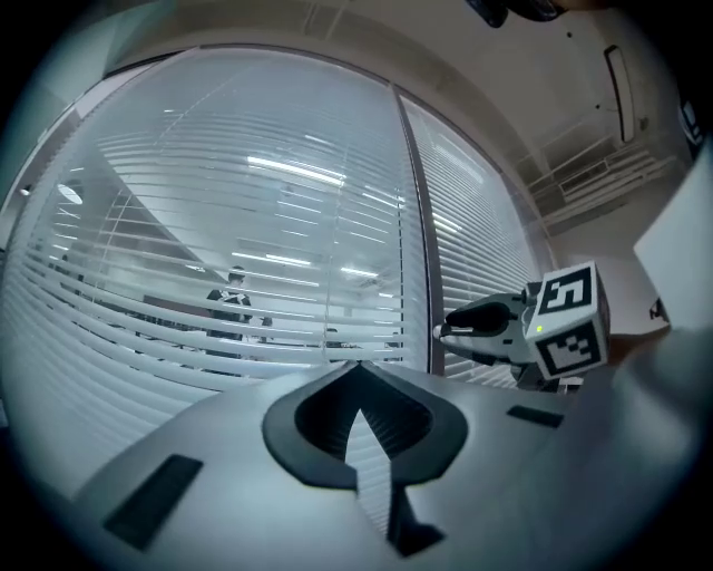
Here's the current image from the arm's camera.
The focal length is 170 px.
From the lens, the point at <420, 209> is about 310 mm away.
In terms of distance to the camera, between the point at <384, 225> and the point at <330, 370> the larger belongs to the point at <384, 225>.
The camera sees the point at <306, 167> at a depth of 249 mm.
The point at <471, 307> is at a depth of 208 mm.
